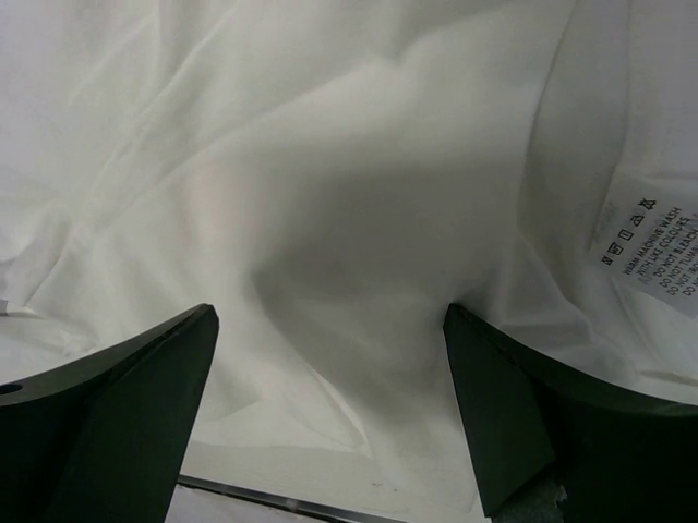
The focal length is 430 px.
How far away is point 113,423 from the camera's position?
0.09 metres

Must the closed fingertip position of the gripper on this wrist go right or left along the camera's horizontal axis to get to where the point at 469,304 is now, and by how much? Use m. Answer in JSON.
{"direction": "right", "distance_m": 0.050}

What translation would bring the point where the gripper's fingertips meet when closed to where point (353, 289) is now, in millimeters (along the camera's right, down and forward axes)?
(8, -8, 25)

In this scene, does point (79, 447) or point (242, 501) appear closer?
point (79, 447)

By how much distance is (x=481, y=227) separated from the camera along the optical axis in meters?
0.14

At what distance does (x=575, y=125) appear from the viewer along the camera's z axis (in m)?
0.12

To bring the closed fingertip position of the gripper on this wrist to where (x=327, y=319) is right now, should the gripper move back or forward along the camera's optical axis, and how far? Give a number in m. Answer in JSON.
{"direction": "forward", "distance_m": 0.039}

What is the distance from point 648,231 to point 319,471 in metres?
0.22

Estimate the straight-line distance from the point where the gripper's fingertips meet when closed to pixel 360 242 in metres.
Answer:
0.03

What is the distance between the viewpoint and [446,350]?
0.521ft

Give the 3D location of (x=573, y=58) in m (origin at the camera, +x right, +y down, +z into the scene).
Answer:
(0.058, -0.054, 0.109)

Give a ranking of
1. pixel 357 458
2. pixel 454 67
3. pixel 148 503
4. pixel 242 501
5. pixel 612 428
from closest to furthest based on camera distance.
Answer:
pixel 612 428
pixel 148 503
pixel 454 67
pixel 357 458
pixel 242 501

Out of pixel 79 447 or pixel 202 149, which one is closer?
pixel 79 447

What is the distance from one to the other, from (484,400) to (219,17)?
0.15 meters

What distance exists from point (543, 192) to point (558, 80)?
0.03m

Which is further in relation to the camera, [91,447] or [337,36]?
[337,36]

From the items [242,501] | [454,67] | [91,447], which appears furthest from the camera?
[242,501]

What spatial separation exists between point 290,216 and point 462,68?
81mm

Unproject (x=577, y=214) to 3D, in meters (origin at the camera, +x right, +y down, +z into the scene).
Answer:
(0.072, -0.017, 0.133)

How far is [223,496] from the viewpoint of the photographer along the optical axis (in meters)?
0.34

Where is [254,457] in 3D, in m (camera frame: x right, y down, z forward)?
(-0.062, 0.124, 0.278)

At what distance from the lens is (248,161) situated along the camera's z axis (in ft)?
0.54

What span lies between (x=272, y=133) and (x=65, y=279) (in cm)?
17.8

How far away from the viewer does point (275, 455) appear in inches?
10.48

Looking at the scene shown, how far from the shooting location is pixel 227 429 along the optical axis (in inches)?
10.58

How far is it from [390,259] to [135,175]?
12.3 centimetres

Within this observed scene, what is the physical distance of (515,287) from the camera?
14.7 centimetres
